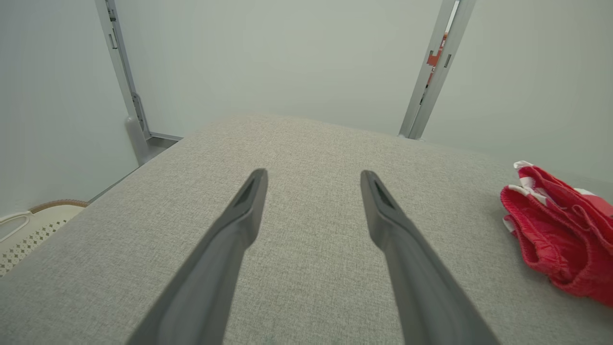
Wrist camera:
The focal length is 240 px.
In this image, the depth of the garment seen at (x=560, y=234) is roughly 203 millimetres.
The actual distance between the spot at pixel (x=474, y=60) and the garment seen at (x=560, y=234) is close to 591 millimetres.
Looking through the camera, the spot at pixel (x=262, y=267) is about 202 millimetres away.
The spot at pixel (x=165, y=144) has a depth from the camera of 957 millimetres.
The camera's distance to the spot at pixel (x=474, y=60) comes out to 623 millimetres.
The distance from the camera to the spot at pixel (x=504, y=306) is 188 millimetres.
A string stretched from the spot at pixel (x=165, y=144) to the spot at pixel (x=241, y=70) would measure 480 millimetres.
